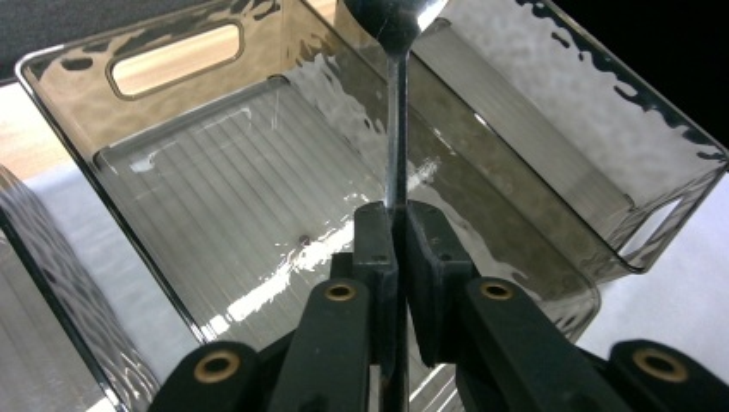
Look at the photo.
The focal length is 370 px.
**What is the depth value of the spot at 52,175? Say it as you would aloud.**
nine inches

**Looking at this photo, what's the depth of the spot at 504,60? Say it as you would aloud.**
fourteen inches

**Tell me which of the spot at 686,290 and the spot at 100,308 sits nearer to the lens.**
the spot at 100,308

**Tell me which of the spot at 145,224 and the spot at 576,146 sits nearer to the lens.**
the spot at 145,224

